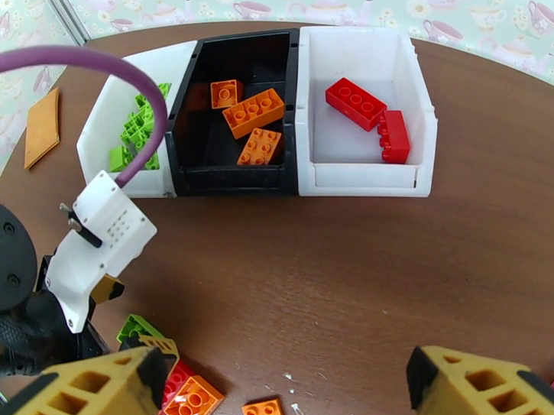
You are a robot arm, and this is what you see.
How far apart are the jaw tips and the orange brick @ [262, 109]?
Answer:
29.8 cm
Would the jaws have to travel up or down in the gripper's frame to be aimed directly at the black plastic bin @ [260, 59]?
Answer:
up
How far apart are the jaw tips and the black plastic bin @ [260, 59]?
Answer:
33.9 cm
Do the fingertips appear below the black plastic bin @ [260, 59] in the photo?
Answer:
yes
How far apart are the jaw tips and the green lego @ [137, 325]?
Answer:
23.0 cm
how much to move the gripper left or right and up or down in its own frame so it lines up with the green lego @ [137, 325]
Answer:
left: 14.8 cm; down: 12.8 cm
